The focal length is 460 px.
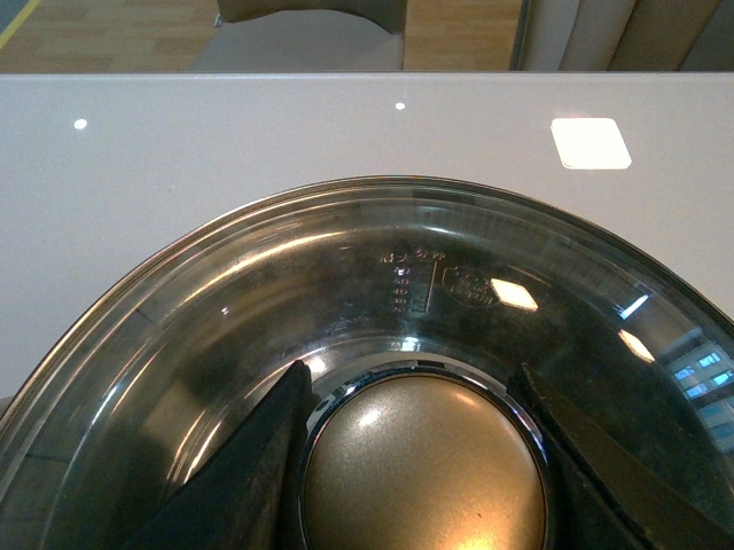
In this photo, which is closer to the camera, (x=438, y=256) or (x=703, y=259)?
(x=438, y=256)

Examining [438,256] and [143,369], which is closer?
[143,369]

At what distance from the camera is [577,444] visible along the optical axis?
0.233 feet

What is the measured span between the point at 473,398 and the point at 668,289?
0.126 meters

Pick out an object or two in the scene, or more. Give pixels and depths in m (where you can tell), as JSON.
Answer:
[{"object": "lid knob", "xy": [426, 470], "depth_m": 0.078}, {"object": "domed glass lid", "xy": [344, 264]}]

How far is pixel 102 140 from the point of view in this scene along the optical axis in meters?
0.431

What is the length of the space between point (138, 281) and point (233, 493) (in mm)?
113

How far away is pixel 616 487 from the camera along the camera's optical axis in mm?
64

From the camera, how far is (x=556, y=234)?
0.186m

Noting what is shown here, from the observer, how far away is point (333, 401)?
0.082 metres

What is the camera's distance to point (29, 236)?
0.367 m

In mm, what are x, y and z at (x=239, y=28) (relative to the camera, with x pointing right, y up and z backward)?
(-305, 609, -1090)

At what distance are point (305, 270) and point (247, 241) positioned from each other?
0.029 metres

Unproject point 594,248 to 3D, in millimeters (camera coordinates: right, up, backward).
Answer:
(91, 13, -181)

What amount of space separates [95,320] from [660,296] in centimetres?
19.8

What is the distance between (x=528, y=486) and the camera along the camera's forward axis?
7.5cm

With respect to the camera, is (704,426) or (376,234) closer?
(704,426)

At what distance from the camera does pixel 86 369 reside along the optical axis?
0.144 meters
